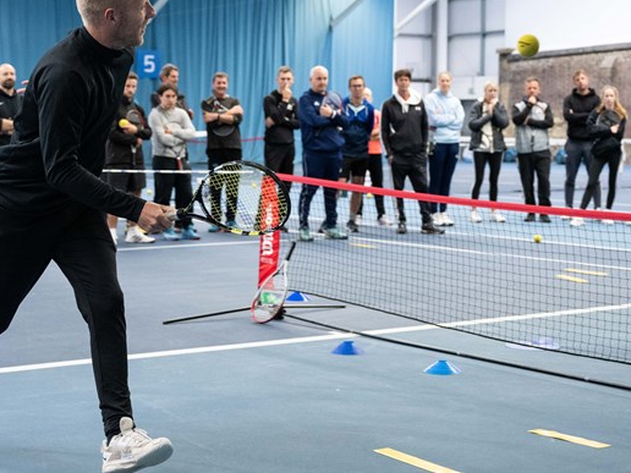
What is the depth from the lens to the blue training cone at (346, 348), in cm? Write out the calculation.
Edges: (332, 351), (360, 351)
Physical span across the view ≈ 15.8 cm
Span in pixels = 360 − 332 = 28 px
Focal length ≈ 1050 px
Depth = focal length × physical span ÷ span in pixels = 1050 × 15.8 ÷ 28 = 592.5 cm
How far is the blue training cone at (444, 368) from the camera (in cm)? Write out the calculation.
Edges: (424, 370), (459, 371)
Physical span across the view ≈ 17.8 cm
Span in pixels = √((459 − 424)² + (371 − 370)²) = 35 px
Depth = focal length × physical span ÷ span in pixels = 1050 × 17.8 ÷ 35 = 534.0 cm
